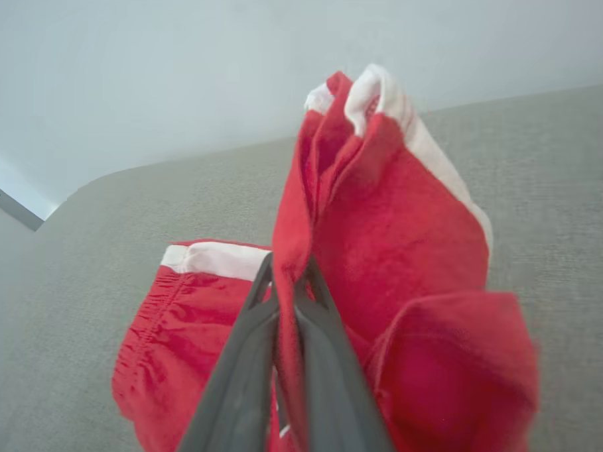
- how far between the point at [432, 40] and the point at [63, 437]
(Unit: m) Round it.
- Roughly 0.57 m.
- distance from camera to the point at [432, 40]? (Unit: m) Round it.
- About 0.42 m from the camera.
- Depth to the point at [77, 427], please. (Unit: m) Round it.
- The point at [77, 427] sits about 0.24 m away.
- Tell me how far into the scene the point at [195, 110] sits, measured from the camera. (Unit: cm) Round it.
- Its depth is about 61 cm.
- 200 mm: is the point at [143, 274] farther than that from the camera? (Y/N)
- Y.
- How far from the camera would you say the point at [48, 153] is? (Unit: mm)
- It's about 838 mm away.
